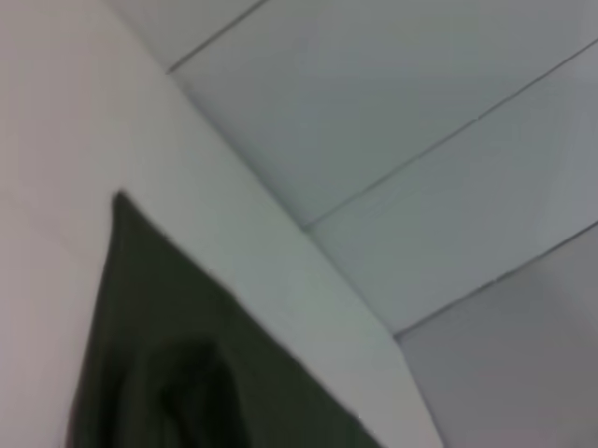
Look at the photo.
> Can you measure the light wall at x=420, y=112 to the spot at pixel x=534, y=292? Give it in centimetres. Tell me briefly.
Approximately 43 centimetres.
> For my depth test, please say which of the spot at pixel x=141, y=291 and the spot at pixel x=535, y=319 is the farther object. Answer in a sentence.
The spot at pixel x=535, y=319 is further.
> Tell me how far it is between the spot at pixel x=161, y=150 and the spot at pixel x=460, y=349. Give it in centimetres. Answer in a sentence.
They're about 76 centimetres apart.
